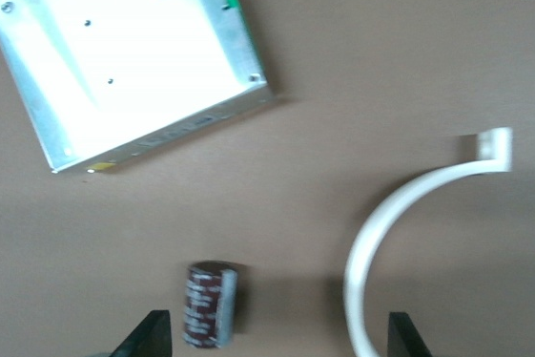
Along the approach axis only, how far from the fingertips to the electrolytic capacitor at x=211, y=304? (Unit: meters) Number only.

0.051

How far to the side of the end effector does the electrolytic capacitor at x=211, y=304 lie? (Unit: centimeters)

left: 4.3

